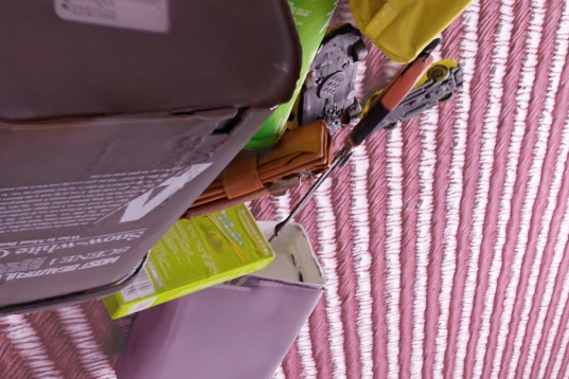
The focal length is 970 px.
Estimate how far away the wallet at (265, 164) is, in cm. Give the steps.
Opposite edges: (180, 217), (331, 149)
Physical size across the line of sight ≈ 13.2 cm
Apparent size = sqrt((331 - 180)^2 + (217 - 149)^2) = 166 px
Depth = focal length * physical size / apparent size = 970 * 13.2 / 166 = 77.1 cm
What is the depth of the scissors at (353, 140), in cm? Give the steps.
Opposite edges: (432, 53), (273, 227)
Physical size across the line of sight ≈ 19.8 cm
Apparent size = sqrt((432 - 273)^2 + (227 - 53)^2) = 236 px
Depth = focal length * physical size / apparent size = 970 * 19.8 / 236 = 81.4 cm
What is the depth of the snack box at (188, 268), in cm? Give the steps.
Opposite edges: (102, 300), (269, 243)
Physical size across the line of sight ≈ 14.8 cm
Apparent size = sqrt((269 - 102)^2 + (300 - 243)^2) = 176 px
Depth = focal length * physical size / apparent size = 970 * 14.8 / 176 = 81.6 cm
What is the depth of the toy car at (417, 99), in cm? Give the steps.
Opposite edges: (385, 128), (454, 59)
Physical size across the line of sight ≈ 9.3 cm
Apparent size = sqrt((454 - 385)^2 + (128 - 59)^2) = 98 px
Depth = focal length * physical size / apparent size = 970 * 9.3 / 98 = 92.1 cm
